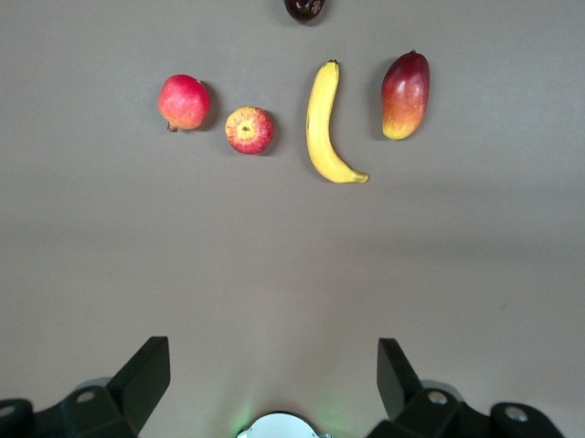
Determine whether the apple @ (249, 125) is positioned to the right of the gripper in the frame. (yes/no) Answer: No.
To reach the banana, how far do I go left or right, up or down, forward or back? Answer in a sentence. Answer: The move is 7.1cm to the right, 11.2cm up and 40.8cm forward.
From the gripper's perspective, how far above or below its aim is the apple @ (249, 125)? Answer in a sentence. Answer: I'd say 17.5cm up.
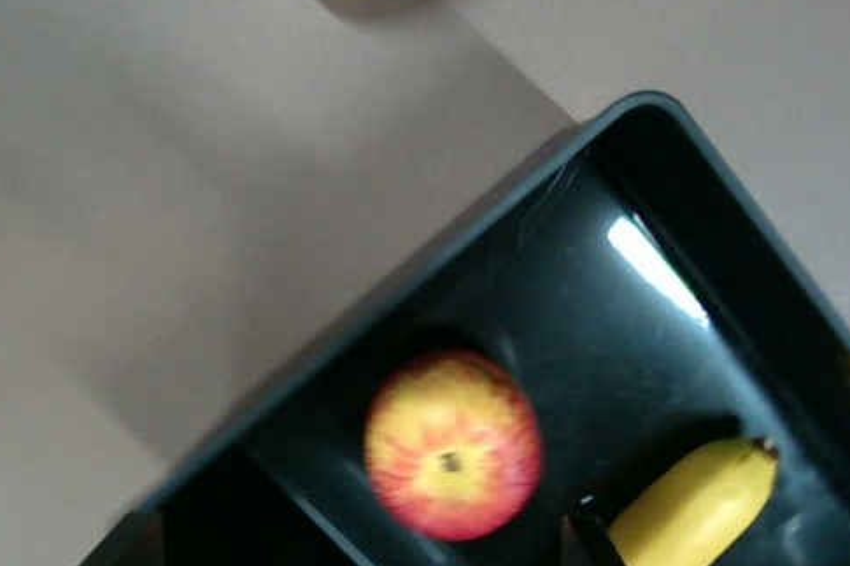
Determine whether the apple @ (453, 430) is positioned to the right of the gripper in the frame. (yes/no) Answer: Yes.
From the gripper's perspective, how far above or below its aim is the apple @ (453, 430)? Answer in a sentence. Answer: I'd say 0.4cm up.
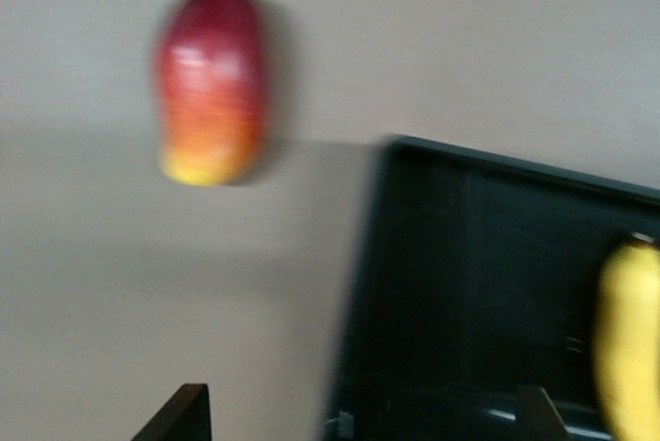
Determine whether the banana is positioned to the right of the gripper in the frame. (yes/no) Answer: Yes.
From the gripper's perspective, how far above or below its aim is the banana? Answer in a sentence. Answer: I'd say 0.8cm up.
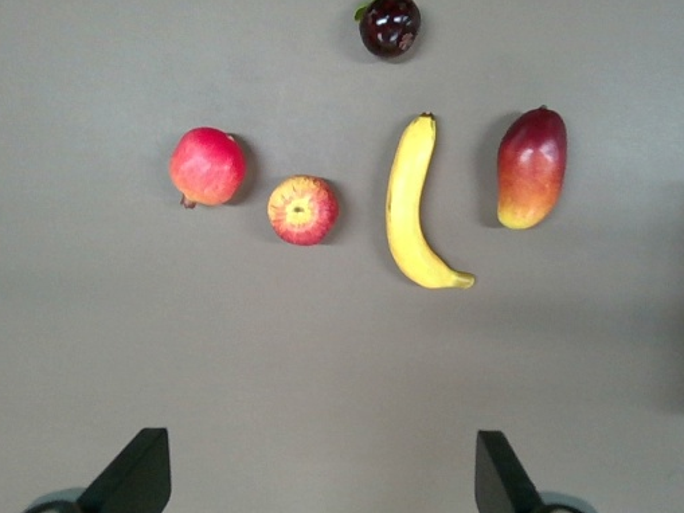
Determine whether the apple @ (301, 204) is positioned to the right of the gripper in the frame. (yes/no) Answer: No.
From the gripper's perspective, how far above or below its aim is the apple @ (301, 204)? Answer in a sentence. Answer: I'd say 8.7cm up.
